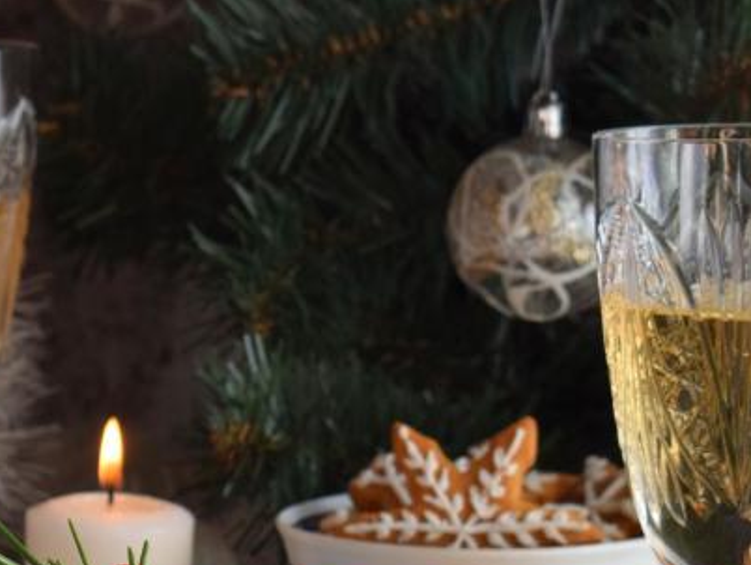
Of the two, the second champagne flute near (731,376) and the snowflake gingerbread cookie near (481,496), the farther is the snowflake gingerbread cookie.
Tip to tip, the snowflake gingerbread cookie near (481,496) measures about 9.5 cm.
